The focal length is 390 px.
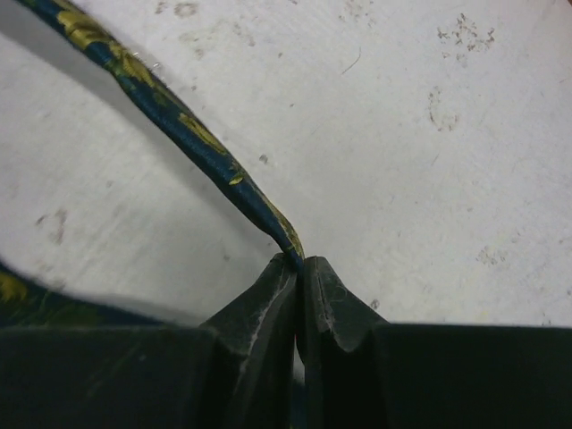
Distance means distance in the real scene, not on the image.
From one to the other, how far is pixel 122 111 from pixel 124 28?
0.120 ft

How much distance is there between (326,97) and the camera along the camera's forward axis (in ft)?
0.64

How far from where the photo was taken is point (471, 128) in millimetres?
215

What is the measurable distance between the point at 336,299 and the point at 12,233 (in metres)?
0.14

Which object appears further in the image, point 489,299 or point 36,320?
point 489,299

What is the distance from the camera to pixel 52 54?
0.17m

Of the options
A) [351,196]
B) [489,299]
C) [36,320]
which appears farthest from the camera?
[489,299]

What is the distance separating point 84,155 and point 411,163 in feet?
0.52

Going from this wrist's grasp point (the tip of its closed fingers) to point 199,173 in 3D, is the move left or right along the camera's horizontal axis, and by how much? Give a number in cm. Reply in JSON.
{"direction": "left", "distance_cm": 4.4}

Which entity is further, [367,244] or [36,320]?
[367,244]

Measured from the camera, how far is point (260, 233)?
188 mm

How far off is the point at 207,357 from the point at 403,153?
185 mm

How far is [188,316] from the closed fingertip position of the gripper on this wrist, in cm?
6.6

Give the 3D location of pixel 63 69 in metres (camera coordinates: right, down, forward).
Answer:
(-0.094, -0.062, 0.168)

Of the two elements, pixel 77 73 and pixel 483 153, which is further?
pixel 483 153

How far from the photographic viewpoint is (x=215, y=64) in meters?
0.18

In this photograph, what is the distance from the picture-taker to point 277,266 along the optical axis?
12.4cm

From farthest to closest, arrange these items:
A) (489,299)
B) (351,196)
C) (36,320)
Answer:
(489,299), (351,196), (36,320)

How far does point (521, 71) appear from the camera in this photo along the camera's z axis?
22.2 cm

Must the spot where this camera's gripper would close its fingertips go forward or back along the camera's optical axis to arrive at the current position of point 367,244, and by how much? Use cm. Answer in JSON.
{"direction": "forward", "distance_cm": 5.2}

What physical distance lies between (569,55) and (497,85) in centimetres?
6.1

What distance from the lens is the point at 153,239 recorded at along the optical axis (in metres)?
0.18

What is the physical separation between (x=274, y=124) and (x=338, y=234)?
0.207 ft

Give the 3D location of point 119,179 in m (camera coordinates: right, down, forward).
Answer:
(-0.073, -0.015, 0.173)

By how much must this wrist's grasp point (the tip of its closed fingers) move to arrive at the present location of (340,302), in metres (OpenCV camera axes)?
(0.008, 0.003, -0.057)

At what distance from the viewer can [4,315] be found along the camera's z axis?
0.527 ft

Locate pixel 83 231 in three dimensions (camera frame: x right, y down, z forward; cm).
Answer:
(-8.7, 0.7, 17.0)
